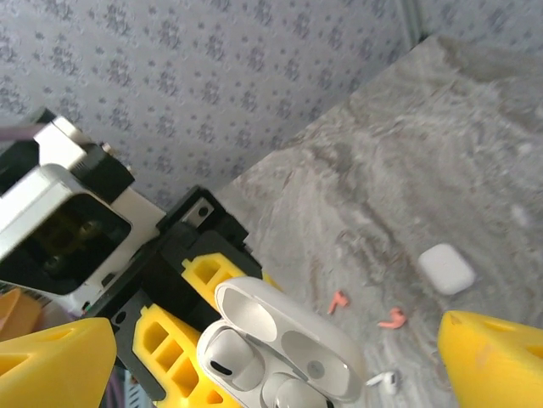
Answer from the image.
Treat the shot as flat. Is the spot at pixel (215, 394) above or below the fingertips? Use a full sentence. The spot at pixel (215, 394) appears below the fingertips in the shot.
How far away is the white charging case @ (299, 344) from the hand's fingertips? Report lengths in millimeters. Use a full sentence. Measured at the fingertips, my distance to the white charging case @ (299, 344) is 20 mm.
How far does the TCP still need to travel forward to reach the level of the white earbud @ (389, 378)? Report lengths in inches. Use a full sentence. Looking down the gripper's axis, the fingertips are behind the white earbud @ (389, 378) by 6.3 in.
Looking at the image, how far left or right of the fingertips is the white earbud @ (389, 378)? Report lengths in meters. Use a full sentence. Lining my fingers up with the white earbud @ (389, 378) takes a sideways move of 0.120 m to the right.
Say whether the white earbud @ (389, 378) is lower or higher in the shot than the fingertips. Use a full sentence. In the shot, the white earbud @ (389, 378) appears lower than the fingertips.
